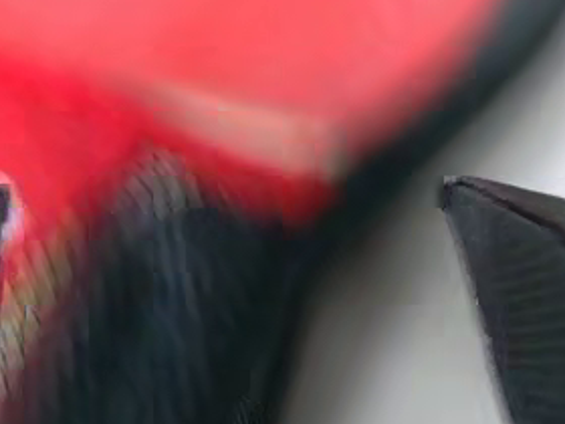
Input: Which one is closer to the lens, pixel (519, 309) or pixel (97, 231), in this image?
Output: Pixel (519, 309).
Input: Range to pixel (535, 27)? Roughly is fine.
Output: Roughly 18 cm.
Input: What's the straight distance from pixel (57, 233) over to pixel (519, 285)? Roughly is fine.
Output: Roughly 11 cm.
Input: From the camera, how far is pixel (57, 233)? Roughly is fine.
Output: Roughly 17 cm.
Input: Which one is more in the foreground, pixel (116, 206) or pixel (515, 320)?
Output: Pixel (515, 320).
